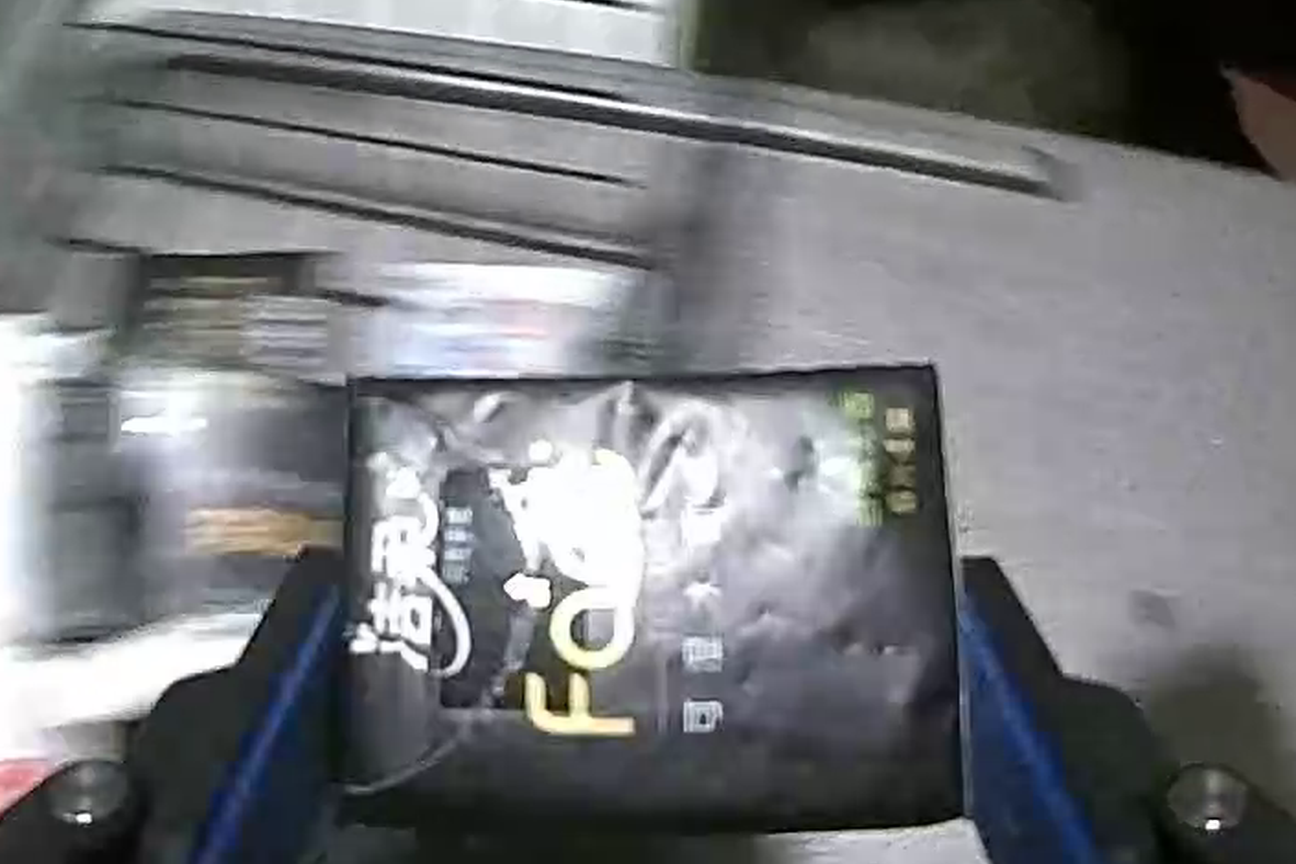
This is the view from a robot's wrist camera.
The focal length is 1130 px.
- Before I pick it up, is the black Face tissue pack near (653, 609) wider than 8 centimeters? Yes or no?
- No.
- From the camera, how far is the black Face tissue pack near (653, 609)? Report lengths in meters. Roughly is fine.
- It's roughly 0.11 meters from the lens.
